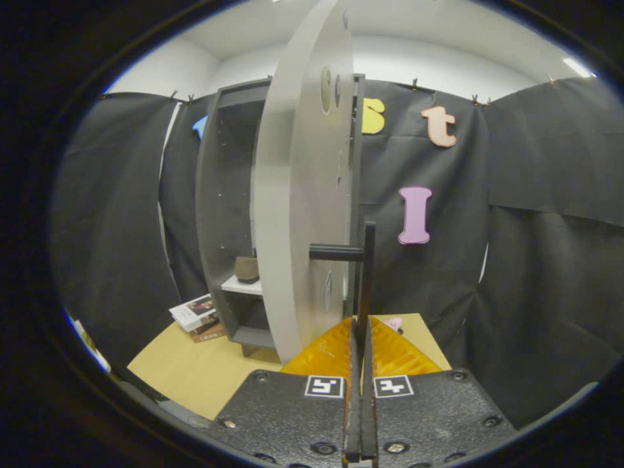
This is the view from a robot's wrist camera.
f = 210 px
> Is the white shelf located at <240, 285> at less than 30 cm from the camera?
Nope
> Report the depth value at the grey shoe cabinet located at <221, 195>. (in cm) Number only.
55.1
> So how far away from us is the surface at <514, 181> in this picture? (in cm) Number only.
58.8
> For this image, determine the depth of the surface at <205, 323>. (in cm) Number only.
67.3
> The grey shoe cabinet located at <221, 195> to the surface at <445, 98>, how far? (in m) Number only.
1.226
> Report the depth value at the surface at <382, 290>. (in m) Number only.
1.014
